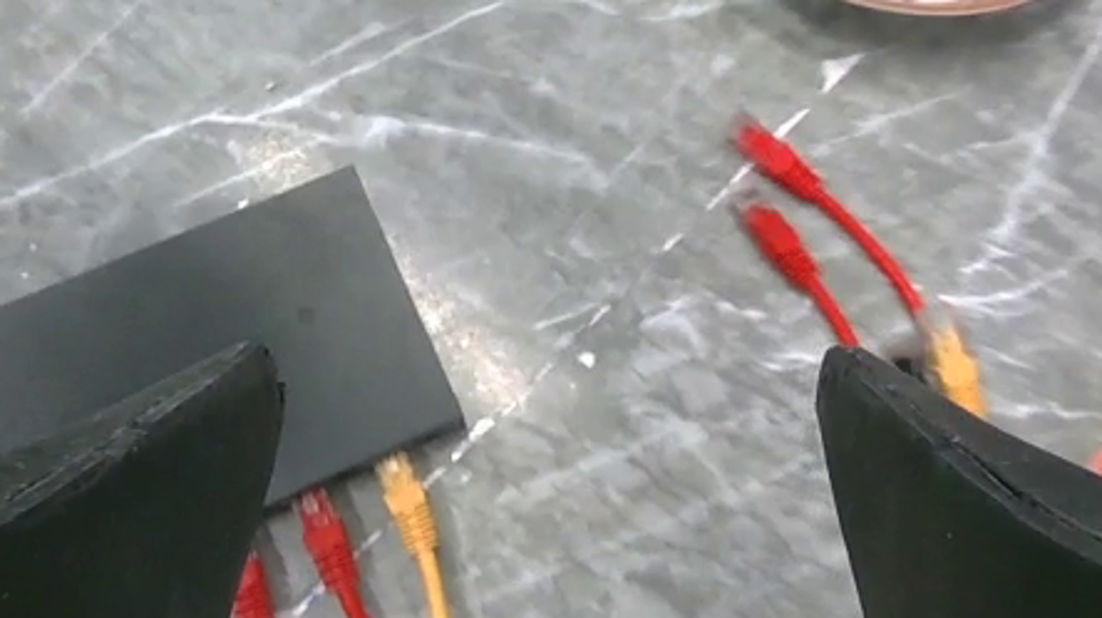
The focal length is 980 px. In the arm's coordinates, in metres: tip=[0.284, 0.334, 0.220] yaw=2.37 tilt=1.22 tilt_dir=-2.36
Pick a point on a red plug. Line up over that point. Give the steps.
Red plug: pixel (326, 537)
Spot straight below the gripper: (535, 499)
Offset right in the picture ≈ -0.069 m
Offset up in the picture ≈ -0.015 m
Picture right, in the arm's axes = (cos(yaw), sin(yaw)) = (cos(2.37), sin(2.37)) = (-0.717, 0.697)
Picture up, in the arm's axes = (-sin(yaw), cos(yaw)) = (-0.697, -0.717)
Move = offset right * picture right + offset up * picture up = -0.069 * (-0.717, 0.697) + (-0.015) * (-0.697, -0.717) = (0.060, -0.037) m
Goal = tip + move = (0.284, 0.334) + (0.060, -0.037) = (0.344, 0.297) m
Distance to move = sqrt(0.060^2 + (-0.037)^2) = 0.070 m
Already lined up (within 0.02 m)? 0.070 >= 0.02, so no
